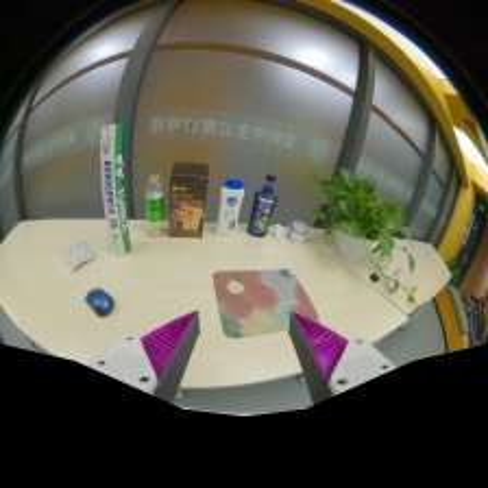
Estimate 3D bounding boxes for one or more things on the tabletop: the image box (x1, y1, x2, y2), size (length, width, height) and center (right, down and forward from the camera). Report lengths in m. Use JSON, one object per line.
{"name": "blue computer mouse", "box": [85, 288, 113, 316], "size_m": [0.079, 0.050, 0.036], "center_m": [-0.337, 0.139, 0.332]}

